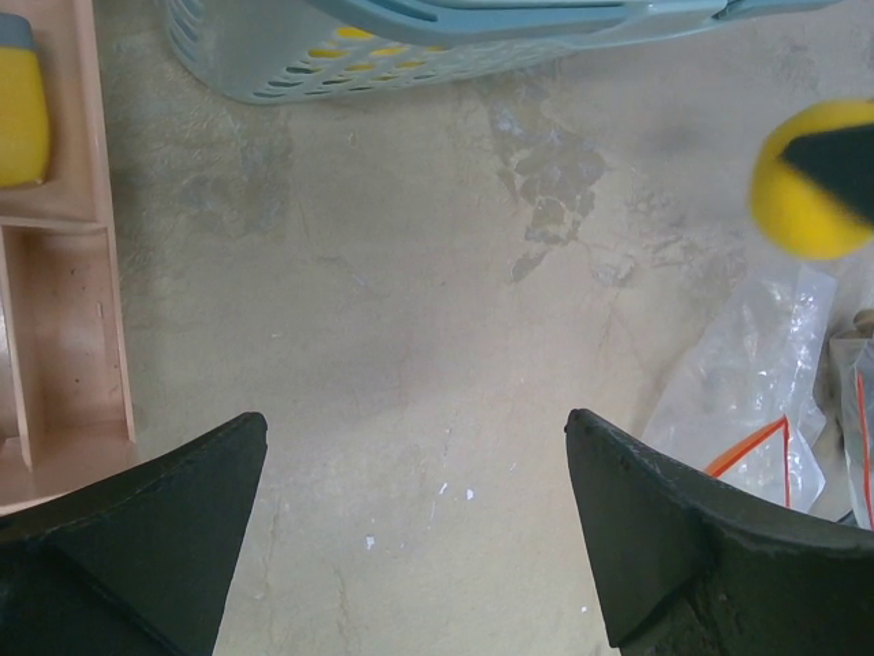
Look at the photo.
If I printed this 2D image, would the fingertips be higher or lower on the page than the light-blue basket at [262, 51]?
lower
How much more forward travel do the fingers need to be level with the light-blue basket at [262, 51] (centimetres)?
10.5
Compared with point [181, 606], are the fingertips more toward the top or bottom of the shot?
top
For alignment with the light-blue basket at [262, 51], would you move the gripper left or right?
left
